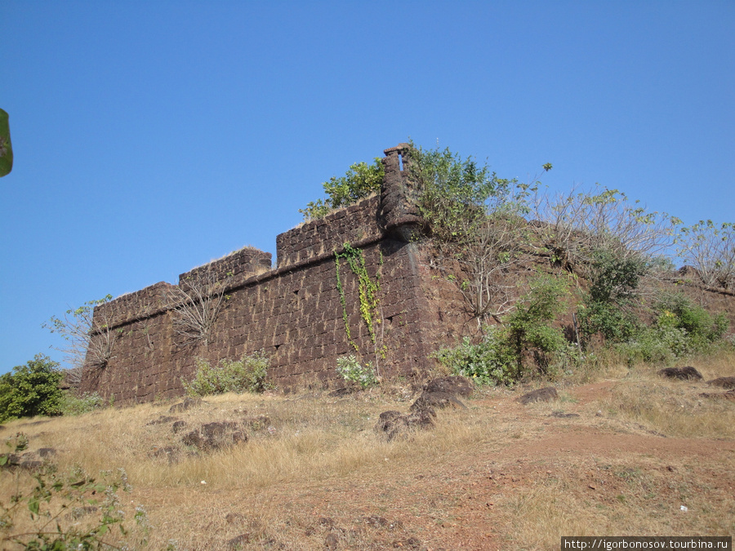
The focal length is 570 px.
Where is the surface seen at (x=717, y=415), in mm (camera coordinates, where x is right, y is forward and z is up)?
(4355, 7148, -1738)

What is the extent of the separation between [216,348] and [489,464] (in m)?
11.0

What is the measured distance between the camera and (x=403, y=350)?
1135 centimetres

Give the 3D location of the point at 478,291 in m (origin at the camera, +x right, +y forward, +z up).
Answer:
(2.41, 12.50, -0.34)

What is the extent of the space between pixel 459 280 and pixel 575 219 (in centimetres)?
431

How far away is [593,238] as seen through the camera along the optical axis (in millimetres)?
14641

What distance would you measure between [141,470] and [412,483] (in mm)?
3386

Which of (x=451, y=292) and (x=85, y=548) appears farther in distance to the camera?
(x=451, y=292)

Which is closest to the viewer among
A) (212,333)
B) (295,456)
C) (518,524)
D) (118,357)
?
(518,524)

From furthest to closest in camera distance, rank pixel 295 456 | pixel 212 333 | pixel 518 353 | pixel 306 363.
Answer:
pixel 212 333
pixel 306 363
pixel 518 353
pixel 295 456

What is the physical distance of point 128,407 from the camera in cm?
1609

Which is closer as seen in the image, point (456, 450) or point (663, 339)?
point (456, 450)

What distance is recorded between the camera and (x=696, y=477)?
17.0 feet

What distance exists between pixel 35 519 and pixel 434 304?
27.0 feet

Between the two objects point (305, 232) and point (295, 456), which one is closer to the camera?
point (295, 456)

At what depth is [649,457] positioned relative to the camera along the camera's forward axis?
578 centimetres

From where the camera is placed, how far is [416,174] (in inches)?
489

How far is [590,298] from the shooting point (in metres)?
13.3

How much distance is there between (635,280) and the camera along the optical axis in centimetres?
1303

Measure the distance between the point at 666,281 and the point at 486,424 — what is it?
35.3ft

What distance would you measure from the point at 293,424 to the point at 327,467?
90.0 inches

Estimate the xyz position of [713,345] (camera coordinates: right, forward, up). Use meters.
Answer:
(7.51, 12.48, -1.53)

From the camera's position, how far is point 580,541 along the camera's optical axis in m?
4.29
